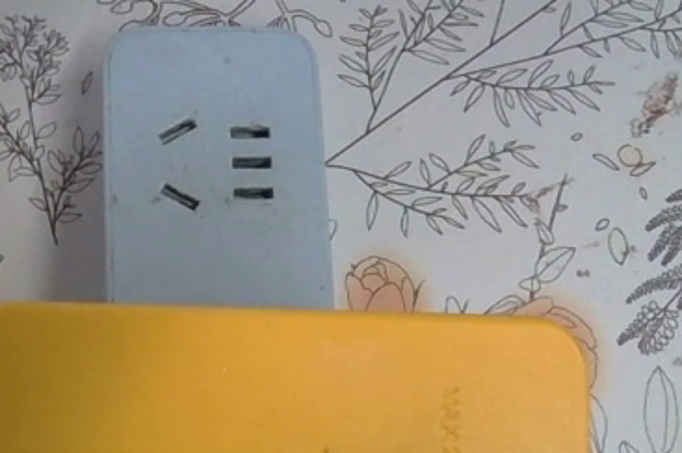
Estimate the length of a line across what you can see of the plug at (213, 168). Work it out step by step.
Real size ≈ 4.3 cm
Opposite edges: (104, 168), (324, 168)
Size in pixels = 324 − 104 = 220 px
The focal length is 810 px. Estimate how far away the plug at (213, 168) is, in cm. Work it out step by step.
Distance from the camera = focal length × real size / size in pixels = 810 × 4.3 / 220 = 15.8 cm
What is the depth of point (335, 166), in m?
0.190
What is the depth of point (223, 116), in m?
0.160
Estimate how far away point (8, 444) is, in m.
0.071
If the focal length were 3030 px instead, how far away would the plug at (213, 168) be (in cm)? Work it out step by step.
Distance from the camera = focal length × real size / size in pixels = 3030 × 4.3 / 220 = 59.2 cm
